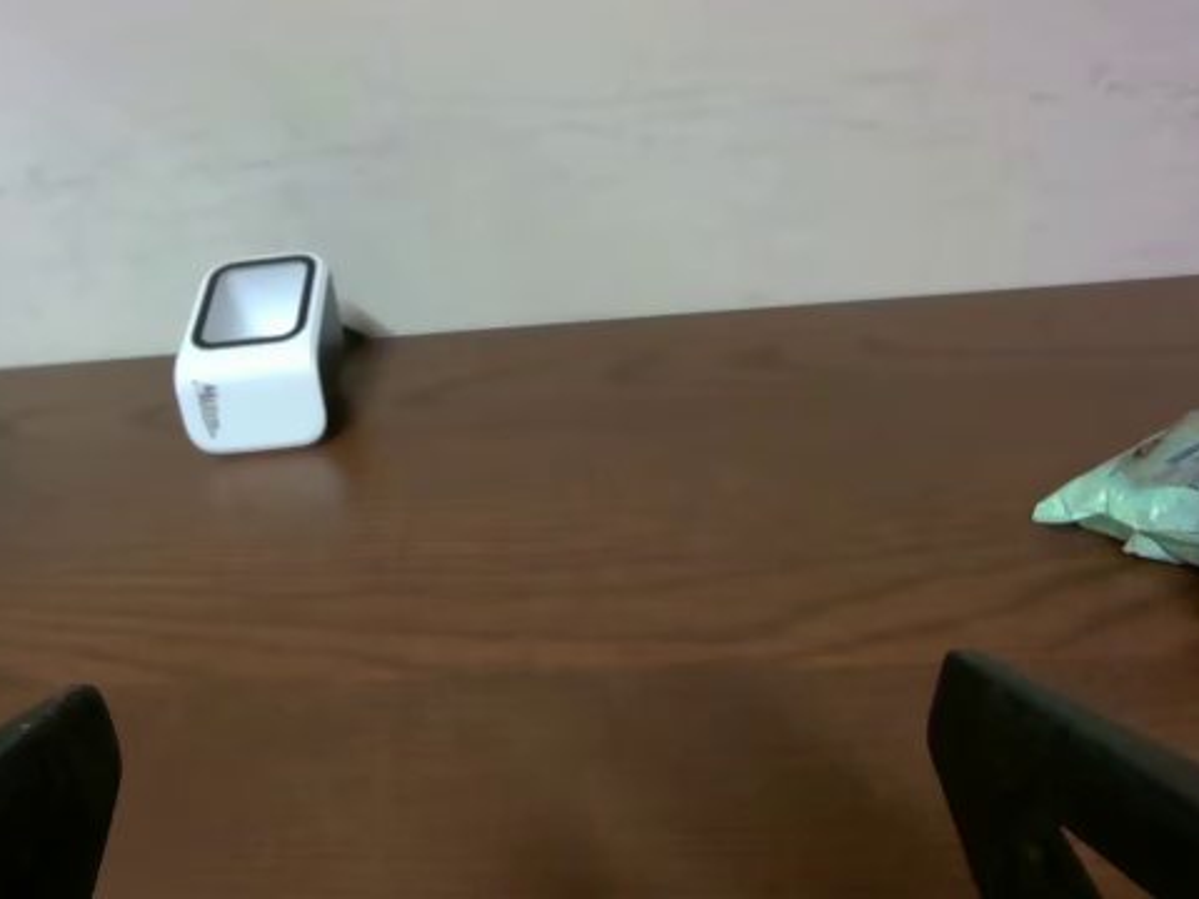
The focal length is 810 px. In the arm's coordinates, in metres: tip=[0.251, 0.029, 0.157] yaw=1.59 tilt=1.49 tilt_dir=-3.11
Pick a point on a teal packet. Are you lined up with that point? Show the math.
Teal packet: pixel (1150, 498)
Where the gripper would land if it went straight down: below the picture
Gap right in the picture ≈ 0.252 m
Gap up in the picture ≈ 0.214 m
Picture right, in the arm's axes = (cos(yaw), sin(yaw)) = (cos(1.59), sin(1.59)) = (-0.019, 1.000)
Picture up, in the arm's axes = (-sin(yaw), cos(yaw)) = (-1.000, -0.019)
Move = gap right × picture right + gap up × picture up = 0.252 × (-0.019, 1.000) + 0.214 × (-1.000, -0.019) = (-0.219, 0.248) m
Goal = tip + move = (0.251, 0.029) + (-0.219, 0.248) = (0.032, 0.277) m
Distance to move = √((-0.219)² + 0.248²) = 0.331 m
Lined up (within 0.02 m)? 0.331 ≥ 0.02, so no
